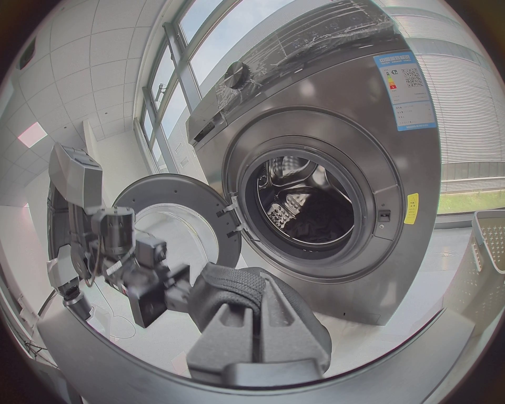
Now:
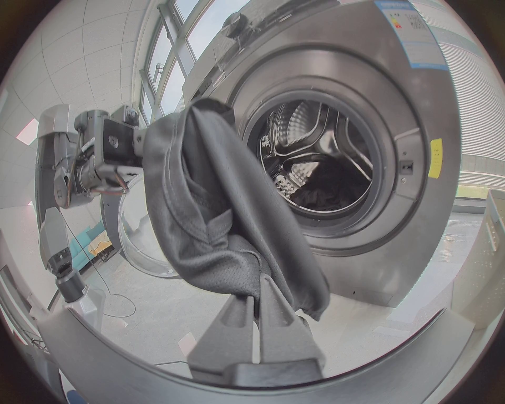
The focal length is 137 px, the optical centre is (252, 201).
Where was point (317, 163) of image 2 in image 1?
[310, 194]
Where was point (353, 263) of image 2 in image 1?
[341, 289]
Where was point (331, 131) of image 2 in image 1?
[323, 166]
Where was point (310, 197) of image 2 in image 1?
[302, 229]
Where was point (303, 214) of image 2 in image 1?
[295, 245]
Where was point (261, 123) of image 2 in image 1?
[259, 169]
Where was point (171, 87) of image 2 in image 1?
[172, 106]
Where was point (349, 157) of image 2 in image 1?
[339, 190]
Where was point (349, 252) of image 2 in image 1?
[337, 280]
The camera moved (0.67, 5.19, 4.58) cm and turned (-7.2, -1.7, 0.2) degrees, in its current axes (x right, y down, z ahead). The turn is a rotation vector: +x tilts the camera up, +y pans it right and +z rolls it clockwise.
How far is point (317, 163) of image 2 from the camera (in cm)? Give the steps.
Same point in image 1: (310, 194)
Lens distortion: too large to triangulate
Estimated depth ≈ 51.0 cm
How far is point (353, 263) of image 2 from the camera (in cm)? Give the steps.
Same point in image 1: (341, 289)
Lens distortion: too large to triangulate
Estimated depth ≈ 27.7 cm
